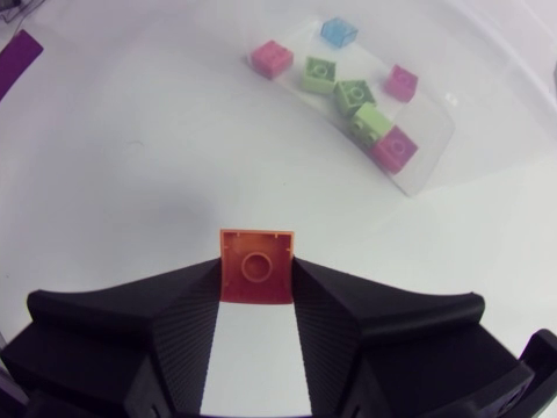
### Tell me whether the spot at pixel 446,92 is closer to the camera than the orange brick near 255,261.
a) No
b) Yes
a

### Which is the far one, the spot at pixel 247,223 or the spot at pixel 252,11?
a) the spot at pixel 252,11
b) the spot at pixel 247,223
a

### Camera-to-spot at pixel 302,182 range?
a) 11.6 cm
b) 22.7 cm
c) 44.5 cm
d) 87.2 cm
b

